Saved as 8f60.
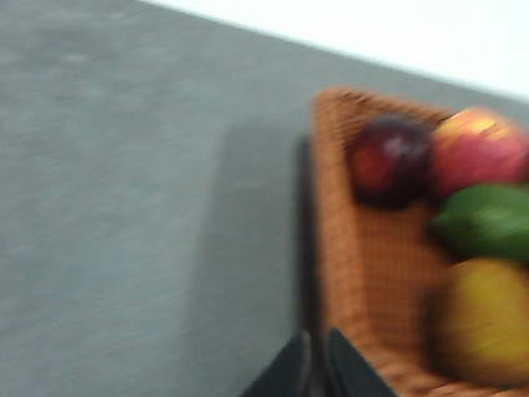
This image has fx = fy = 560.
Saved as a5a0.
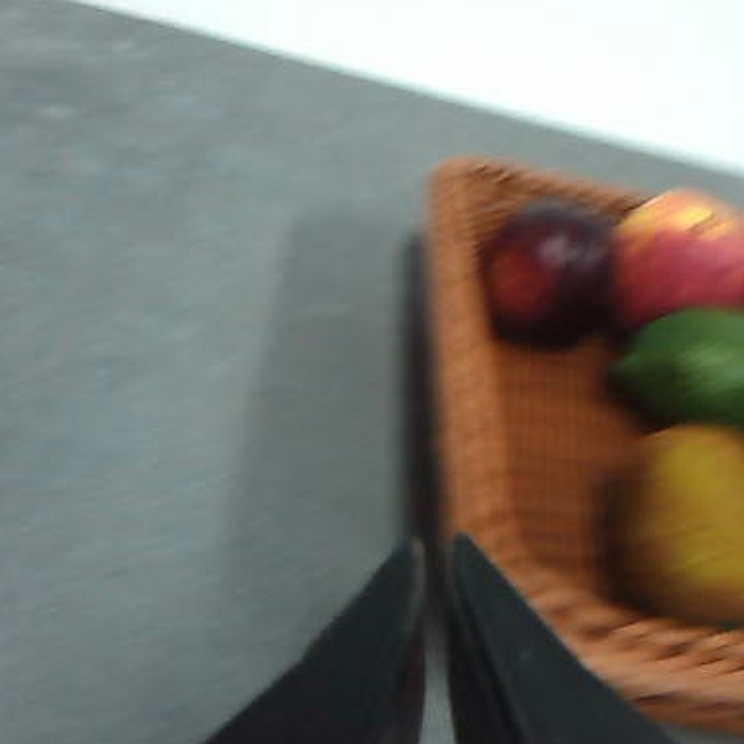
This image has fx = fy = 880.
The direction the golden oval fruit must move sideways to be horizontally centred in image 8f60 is left.
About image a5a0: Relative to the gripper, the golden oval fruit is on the right.
